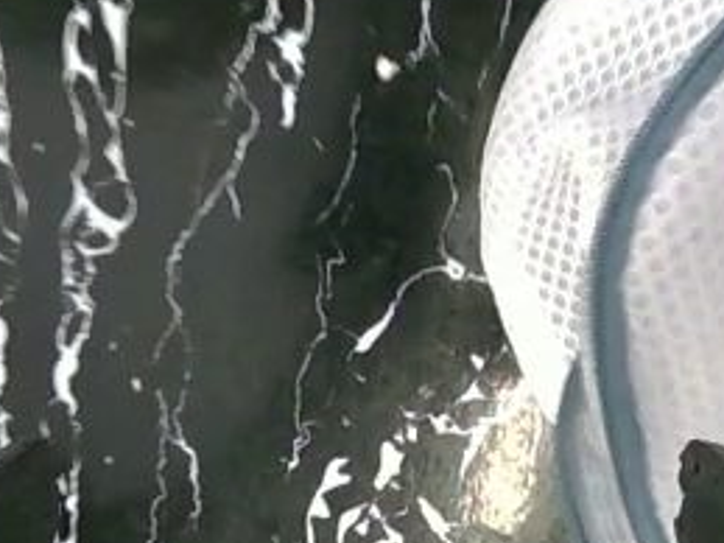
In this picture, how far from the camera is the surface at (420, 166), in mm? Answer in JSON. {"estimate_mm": 298}
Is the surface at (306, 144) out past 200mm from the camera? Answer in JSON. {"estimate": true}
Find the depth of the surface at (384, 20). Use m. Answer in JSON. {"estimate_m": 0.300}
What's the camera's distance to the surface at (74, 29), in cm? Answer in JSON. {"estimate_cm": 35.3}
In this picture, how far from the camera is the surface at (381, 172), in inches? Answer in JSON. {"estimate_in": 12.0}
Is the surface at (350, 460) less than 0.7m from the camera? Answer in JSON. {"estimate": true}
